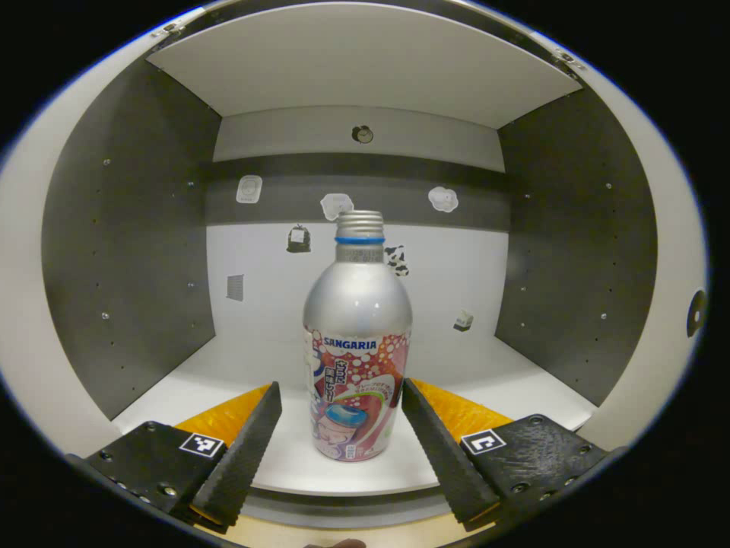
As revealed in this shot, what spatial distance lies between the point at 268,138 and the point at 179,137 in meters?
0.13

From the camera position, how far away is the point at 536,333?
0.27m

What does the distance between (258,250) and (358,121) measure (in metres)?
0.26

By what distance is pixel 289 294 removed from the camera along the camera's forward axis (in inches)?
12.78

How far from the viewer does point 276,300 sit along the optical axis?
325 mm

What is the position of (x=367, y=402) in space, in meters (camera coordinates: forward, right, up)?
(0.108, 0.003, -0.074)

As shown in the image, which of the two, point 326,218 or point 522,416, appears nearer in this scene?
point 522,416

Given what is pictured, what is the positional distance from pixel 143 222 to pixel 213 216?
0.438 ft

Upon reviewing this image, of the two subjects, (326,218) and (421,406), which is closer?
(421,406)

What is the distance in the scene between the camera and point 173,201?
0.693 feet

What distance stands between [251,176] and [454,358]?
40.5 cm

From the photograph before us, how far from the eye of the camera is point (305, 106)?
282mm

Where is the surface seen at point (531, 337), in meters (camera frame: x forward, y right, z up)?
(0.276, 0.240, -0.100)

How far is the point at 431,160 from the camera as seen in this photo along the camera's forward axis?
312 mm

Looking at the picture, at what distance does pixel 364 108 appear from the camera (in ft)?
0.95

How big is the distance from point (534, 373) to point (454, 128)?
0.42m

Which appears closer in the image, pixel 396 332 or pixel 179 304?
pixel 396 332

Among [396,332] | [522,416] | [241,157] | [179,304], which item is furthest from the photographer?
[241,157]

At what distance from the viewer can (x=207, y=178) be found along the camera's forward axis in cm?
27.9

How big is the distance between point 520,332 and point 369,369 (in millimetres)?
313

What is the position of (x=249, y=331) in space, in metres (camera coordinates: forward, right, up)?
(0.331, -0.174, -0.100)

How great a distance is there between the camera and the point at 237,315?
324mm

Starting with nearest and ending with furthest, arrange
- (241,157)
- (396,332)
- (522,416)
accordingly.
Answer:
(396,332)
(522,416)
(241,157)
